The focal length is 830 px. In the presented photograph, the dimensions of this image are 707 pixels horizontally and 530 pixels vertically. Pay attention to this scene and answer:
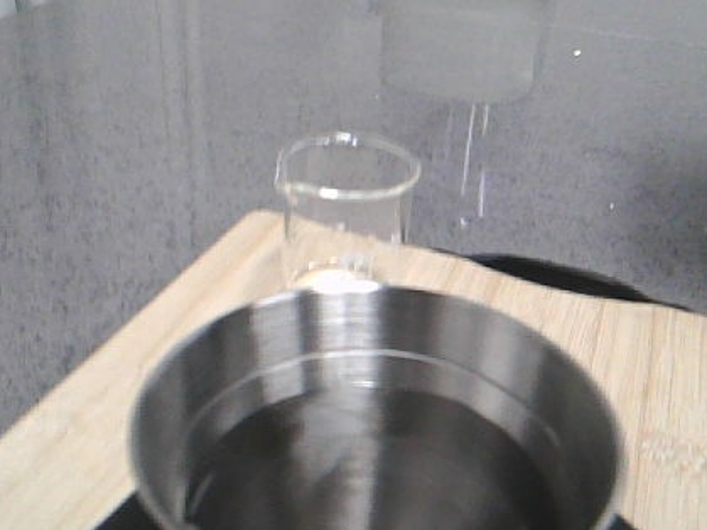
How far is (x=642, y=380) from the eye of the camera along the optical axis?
0.294 meters

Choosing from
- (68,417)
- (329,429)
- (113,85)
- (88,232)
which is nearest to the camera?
(329,429)

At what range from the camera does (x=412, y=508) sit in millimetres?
103

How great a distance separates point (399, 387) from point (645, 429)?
7.72 inches

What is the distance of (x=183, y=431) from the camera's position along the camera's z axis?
9.4 cm

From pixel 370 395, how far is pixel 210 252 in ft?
0.827

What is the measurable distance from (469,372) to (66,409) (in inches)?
7.80

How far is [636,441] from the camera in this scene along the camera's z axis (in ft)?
0.880

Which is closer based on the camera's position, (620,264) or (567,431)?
(567,431)

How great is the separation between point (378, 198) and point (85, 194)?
0.201 m

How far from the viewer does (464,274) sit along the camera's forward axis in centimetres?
34.6

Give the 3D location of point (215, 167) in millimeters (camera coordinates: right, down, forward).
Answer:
(-76, -53, 454)

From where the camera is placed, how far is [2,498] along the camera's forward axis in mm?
233

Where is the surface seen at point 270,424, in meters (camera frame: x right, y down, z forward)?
(-0.010, 0.020, 0.104)

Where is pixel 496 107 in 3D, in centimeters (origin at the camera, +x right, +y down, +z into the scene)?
(9.7, -10.7, 56.1)

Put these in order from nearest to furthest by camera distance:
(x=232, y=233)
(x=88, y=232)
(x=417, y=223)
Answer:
(x=232, y=233) → (x=88, y=232) → (x=417, y=223)

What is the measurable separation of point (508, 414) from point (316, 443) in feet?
0.081

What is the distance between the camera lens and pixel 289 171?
0.951 feet

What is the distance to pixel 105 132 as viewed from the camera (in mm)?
484

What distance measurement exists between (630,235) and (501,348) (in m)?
0.347

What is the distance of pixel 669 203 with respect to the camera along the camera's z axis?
45.1 cm

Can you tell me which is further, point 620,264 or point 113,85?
point 113,85

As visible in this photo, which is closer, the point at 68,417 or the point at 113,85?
the point at 68,417
